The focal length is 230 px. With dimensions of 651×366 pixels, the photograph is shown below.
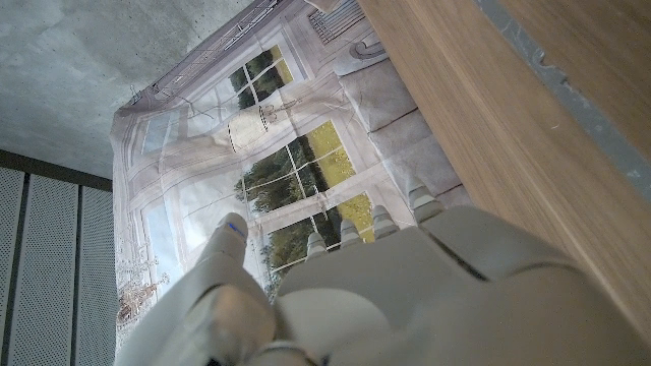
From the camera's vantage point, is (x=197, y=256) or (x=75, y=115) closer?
(x=197, y=256)

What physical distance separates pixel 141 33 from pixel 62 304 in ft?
3.733

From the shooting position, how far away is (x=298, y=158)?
1.821 feet

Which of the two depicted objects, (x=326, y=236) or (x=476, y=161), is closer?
(x=476, y=161)

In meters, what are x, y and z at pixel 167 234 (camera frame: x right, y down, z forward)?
(-0.376, 0.104, 0.556)

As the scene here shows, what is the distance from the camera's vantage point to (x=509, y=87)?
0.247m

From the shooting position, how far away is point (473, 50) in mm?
276

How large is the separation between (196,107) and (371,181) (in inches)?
25.26

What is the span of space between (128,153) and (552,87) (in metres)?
0.944

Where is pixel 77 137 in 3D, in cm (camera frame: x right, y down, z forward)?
(-117.7, -22.6, 109.8)

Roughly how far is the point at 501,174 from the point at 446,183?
0.447 ft

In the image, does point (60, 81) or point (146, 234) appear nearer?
point (146, 234)

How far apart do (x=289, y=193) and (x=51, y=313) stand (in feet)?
4.197

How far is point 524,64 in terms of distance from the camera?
21.9 centimetres

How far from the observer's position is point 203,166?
60.2cm

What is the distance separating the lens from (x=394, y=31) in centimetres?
46.7

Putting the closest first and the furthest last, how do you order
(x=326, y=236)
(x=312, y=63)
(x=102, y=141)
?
(x=326, y=236)
(x=312, y=63)
(x=102, y=141)

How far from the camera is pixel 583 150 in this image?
0.198 meters

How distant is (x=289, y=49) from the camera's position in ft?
2.285

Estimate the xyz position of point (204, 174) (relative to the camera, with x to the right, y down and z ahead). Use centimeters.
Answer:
(-29.8, -3.3, 58.4)

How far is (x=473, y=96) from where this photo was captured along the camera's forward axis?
30.9cm

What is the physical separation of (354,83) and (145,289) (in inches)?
27.70

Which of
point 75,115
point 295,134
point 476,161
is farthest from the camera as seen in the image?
point 75,115
